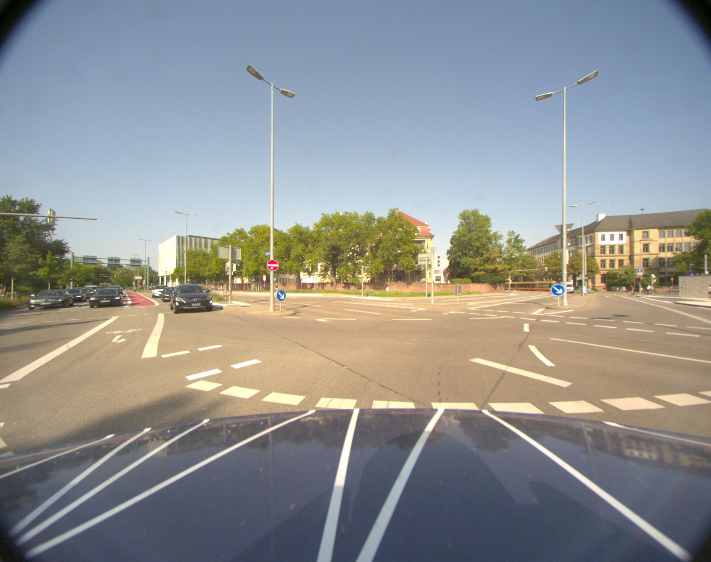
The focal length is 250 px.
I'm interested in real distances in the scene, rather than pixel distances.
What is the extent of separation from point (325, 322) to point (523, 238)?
68263 millimetres

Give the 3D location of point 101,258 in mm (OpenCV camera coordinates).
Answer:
(-49915, -5014, 48750)

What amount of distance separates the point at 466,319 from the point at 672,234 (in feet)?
362

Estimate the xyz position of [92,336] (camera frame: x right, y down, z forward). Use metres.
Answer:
(-9.22, 1.85, 8.71)

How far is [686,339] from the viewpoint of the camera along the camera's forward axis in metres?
6.60

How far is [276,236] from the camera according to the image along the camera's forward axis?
59725mm

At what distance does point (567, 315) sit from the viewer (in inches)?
444

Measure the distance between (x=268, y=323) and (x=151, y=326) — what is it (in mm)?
5179

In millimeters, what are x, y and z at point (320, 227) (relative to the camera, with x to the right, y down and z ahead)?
(-8287, -12627, 56278)

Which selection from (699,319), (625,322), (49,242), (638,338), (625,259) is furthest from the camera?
(625,259)

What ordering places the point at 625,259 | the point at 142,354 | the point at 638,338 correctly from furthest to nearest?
the point at 625,259
the point at 638,338
the point at 142,354

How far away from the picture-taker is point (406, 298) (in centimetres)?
2830

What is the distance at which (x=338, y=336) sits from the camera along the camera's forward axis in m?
7.69

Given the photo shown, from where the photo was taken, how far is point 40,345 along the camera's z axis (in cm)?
754

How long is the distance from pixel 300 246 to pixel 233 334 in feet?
173

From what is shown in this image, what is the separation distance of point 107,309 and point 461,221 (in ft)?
234

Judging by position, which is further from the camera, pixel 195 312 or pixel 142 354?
pixel 195 312

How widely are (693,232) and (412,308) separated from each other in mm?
93833

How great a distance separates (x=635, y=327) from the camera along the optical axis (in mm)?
8283

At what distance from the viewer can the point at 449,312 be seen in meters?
12.8

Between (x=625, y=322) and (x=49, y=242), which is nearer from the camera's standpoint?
(x=625, y=322)

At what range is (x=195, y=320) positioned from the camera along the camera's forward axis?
11.9m

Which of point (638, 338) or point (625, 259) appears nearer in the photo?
point (638, 338)
